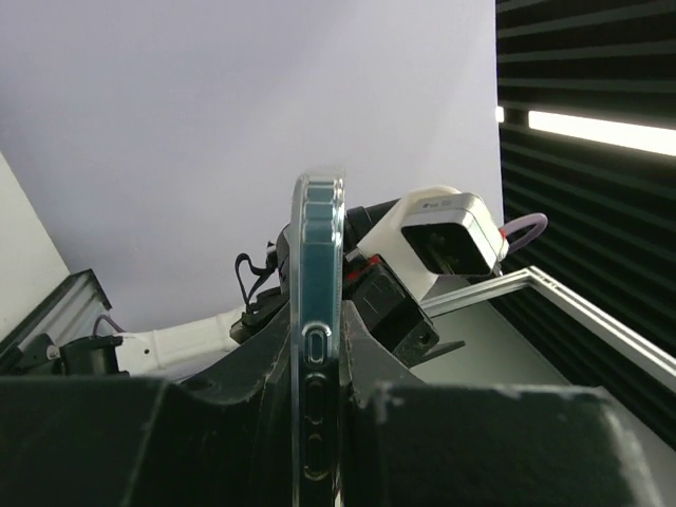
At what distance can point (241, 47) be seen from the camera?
0.72 m

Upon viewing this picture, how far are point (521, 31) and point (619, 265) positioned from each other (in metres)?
1.56

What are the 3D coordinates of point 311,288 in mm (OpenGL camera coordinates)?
(-5, -6, -87)

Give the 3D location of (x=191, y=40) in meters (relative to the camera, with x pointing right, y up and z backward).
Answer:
(-0.246, 0.371, -0.701)

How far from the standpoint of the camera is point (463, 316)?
3747mm

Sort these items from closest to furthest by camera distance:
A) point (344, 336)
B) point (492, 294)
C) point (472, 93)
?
point (344, 336) < point (472, 93) < point (492, 294)

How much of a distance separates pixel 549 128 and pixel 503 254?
2782 mm

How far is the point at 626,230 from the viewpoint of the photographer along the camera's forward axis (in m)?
2.31

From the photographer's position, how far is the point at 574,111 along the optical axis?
241.6 cm

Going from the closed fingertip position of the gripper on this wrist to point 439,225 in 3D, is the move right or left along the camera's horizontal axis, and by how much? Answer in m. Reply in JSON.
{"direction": "right", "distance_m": 0.060}

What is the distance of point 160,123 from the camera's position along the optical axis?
2.422 ft

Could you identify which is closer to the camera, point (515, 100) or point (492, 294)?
point (492, 294)

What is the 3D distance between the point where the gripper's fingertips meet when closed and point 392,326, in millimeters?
89

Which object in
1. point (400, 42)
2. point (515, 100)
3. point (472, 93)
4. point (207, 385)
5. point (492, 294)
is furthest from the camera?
point (515, 100)

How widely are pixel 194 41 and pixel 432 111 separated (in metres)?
0.47

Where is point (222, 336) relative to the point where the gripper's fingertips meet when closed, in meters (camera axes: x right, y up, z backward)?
(-0.153, -0.092, -0.430)

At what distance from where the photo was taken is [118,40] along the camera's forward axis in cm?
67.7

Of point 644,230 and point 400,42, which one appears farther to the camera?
point 644,230

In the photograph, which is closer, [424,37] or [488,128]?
[424,37]

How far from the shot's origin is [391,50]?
0.78 m

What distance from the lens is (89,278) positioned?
0.81m

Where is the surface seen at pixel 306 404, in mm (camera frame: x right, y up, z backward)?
(-6, -30, -85)

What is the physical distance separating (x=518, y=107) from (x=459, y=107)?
2.43 meters

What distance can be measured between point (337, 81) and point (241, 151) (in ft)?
0.74

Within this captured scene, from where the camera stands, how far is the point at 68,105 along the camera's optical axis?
695 millimetres

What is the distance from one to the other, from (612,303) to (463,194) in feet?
9.61

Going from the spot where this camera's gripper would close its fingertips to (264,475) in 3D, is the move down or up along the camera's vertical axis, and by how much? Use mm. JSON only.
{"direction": "down", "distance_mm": 19}
